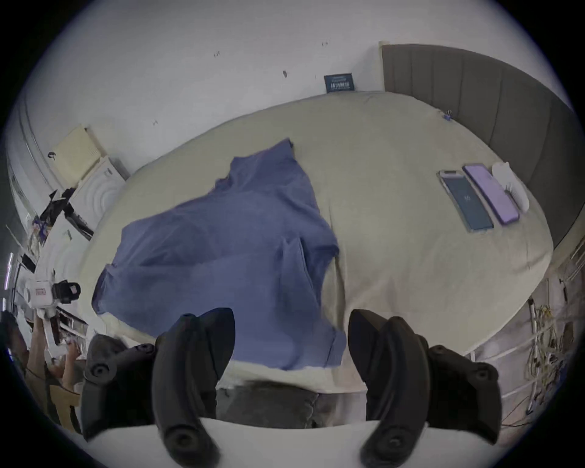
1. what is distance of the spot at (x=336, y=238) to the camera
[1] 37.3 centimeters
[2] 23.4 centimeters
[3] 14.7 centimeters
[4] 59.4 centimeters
[2]
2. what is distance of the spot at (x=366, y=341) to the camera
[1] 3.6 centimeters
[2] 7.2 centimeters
[2]
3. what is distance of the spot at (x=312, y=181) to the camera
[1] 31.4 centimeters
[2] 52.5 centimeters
[1]
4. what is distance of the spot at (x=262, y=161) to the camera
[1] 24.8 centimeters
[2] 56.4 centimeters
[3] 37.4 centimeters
[3]
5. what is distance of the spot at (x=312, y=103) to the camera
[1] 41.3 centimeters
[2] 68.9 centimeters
[2]
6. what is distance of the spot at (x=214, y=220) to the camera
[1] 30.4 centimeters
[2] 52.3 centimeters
[1]
